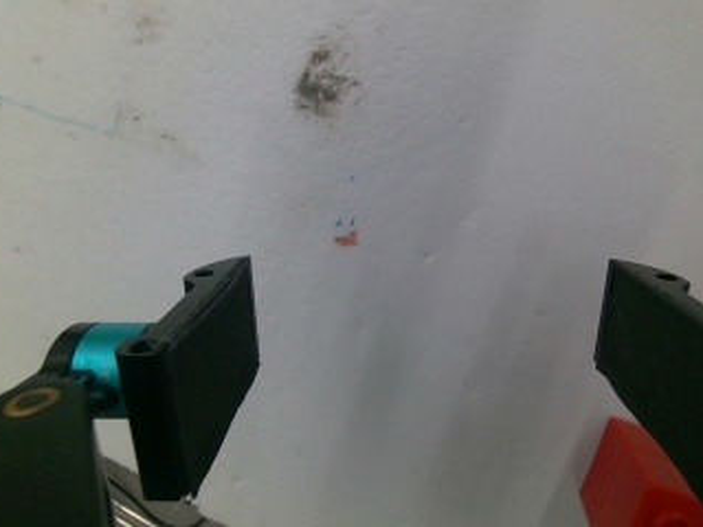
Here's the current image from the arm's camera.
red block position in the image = (644, 495)
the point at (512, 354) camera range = 6.2 inches
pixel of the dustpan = not found
